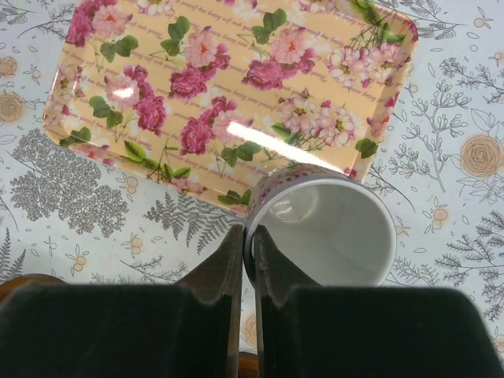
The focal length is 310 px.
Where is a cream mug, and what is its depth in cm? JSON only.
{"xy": [331, 226], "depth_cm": 18.3}
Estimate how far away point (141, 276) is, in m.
0.307
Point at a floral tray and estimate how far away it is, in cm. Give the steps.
Pixel: (198, 96)
Endpoints: (46, 106), (393, 106)
Size in the image = 393 - 46 = 347 px
Real size ≈ 31.3 cm
Depth = focal length × real size / size in the image = 310 × 31.3 / 347 = 28.0 cm
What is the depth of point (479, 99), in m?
0.282
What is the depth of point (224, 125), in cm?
28.9
